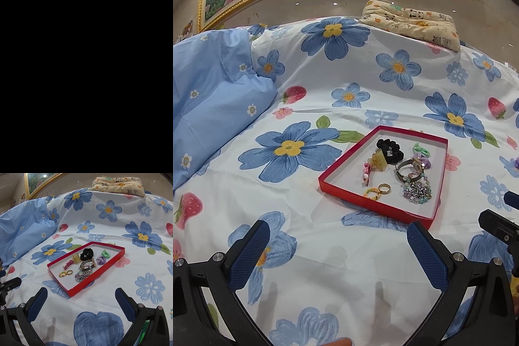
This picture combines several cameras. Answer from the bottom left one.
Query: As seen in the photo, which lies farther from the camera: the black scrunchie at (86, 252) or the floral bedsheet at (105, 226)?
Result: floral bedsheet
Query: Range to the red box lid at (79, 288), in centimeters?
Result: 21.0
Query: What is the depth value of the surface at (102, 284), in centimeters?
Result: 22.6
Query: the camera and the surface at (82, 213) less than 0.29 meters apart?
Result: No.
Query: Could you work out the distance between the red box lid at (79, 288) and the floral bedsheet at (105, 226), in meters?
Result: 0.495
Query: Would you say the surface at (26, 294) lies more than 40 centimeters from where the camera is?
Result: No.
